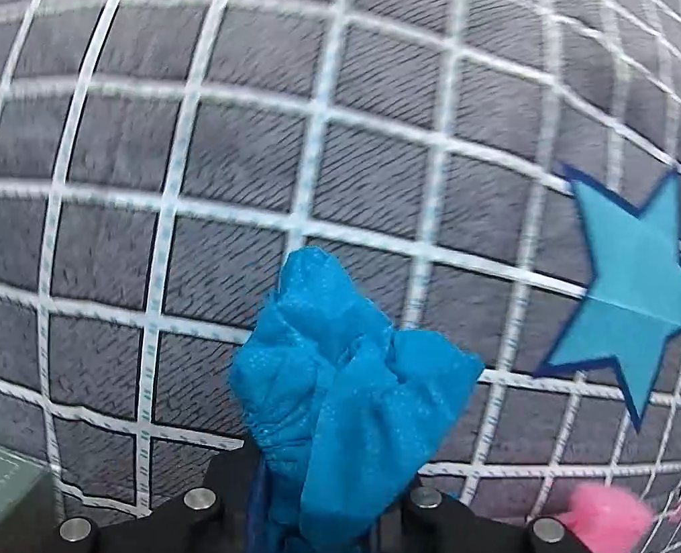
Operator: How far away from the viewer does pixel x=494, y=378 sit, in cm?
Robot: 13.3 cm.
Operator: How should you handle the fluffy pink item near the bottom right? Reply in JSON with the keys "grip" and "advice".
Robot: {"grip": "gentle", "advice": "Close slowly around it and avoid squashing or pulling at the fluff."}
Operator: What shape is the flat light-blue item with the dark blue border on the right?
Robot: A pointed star
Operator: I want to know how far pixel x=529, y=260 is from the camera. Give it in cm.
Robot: 13.1 cm.
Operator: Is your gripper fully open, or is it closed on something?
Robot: Your gripper is closed on a bunched-up piece of blue fabric.
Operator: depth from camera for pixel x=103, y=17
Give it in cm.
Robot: 10.1 cm.
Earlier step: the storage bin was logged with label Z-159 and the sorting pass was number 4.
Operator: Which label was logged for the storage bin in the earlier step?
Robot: Z-159
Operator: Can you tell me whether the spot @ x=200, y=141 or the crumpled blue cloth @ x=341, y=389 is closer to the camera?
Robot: The crumpled blue cloth.
